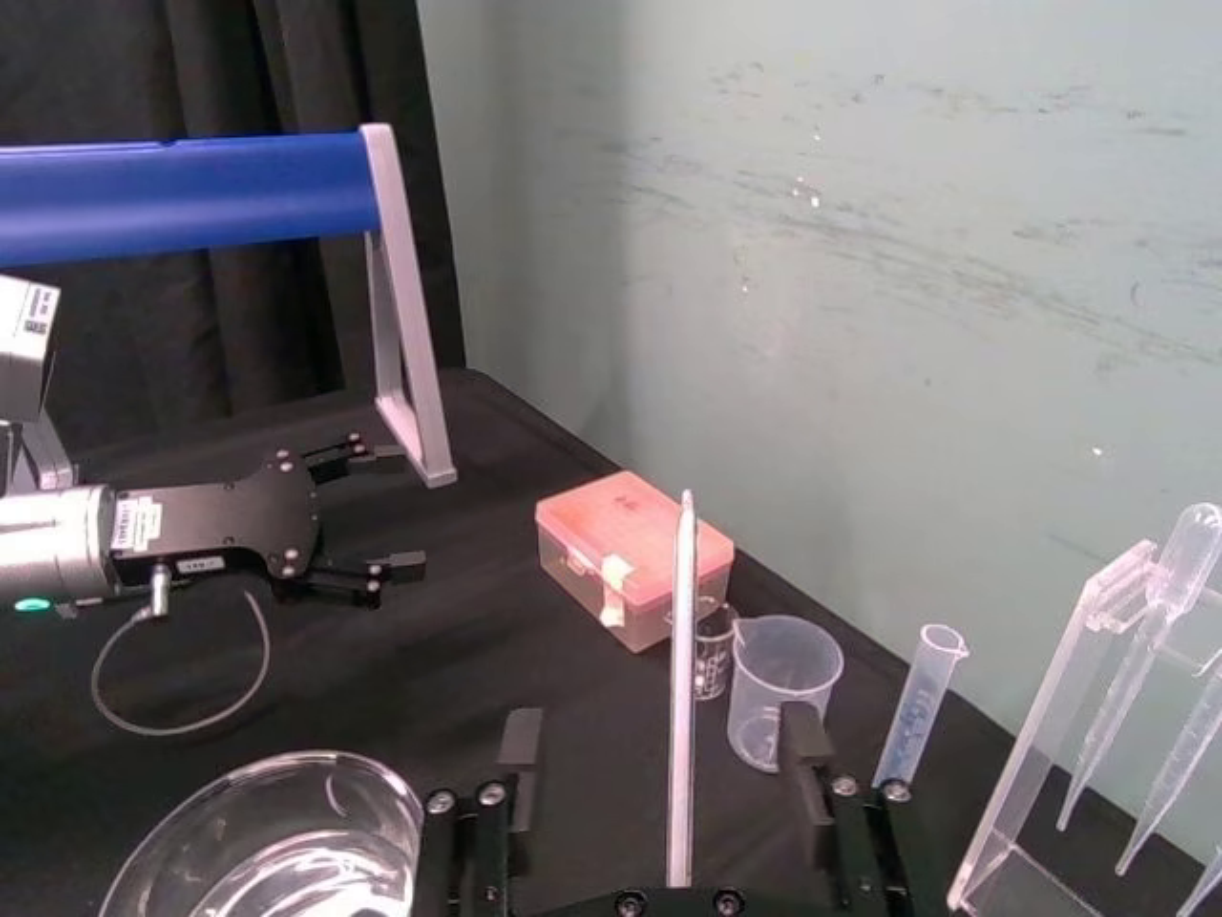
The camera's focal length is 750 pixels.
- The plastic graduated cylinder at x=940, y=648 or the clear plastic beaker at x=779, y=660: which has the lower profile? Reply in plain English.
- Of the plastic graduated cylinder at x=940, y=648 and the clear plastic beaker at x=779, y=660, the clear plastic beaker is less tall.
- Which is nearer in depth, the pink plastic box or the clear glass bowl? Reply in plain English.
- Between the pink plastic box and the clear glass bowl, the one more in the foreground is the clear glass bowl.
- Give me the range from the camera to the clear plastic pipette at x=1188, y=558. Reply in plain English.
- As far as I can tell, the clear plastic pipette at x=1188, y=558 is 23.5 centimetres from the camera.
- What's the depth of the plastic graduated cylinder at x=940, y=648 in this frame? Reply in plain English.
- The plastic graduated cylinder at x=940, y=648 is at a depth of 30.3 centimetres.
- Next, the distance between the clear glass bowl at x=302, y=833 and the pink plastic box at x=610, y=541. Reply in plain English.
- As the crow flies, the clear glass bowl at x=302, y=833 to the pink plastic box at x=610, y=541 is 25.9 centimetres.
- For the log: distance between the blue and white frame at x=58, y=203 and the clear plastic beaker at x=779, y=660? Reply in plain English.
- Taking depth into account, the blue and white frame at x=58, y=203 and the clear plastic beaker at x=779, y=660 are 51.7 centimetres apart.
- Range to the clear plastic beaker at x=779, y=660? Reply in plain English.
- The clear plastic beaker at x=779, y=660 lies at roughly 41.8 centimetres from the camera.
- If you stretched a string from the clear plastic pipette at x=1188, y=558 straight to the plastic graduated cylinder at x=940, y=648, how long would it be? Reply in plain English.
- The actual distance between the clear plastic pipette at x=1188, y=558 and the plastic graduated cylinder at x=940, y=648 is close to 9.5 centimetres.
